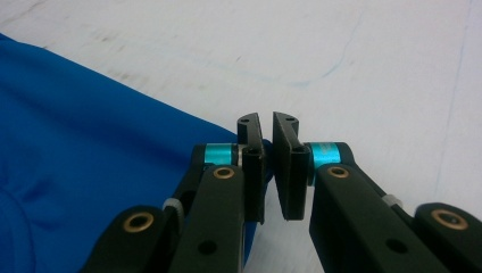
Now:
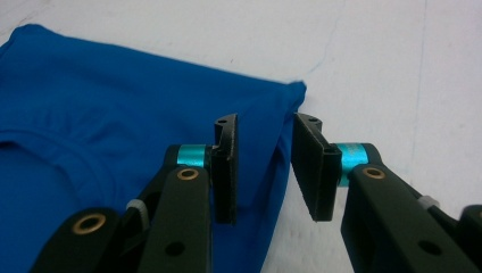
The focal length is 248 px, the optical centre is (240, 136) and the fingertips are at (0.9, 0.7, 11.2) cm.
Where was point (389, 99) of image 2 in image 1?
[415, 112]
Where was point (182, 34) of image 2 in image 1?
[188, 26]
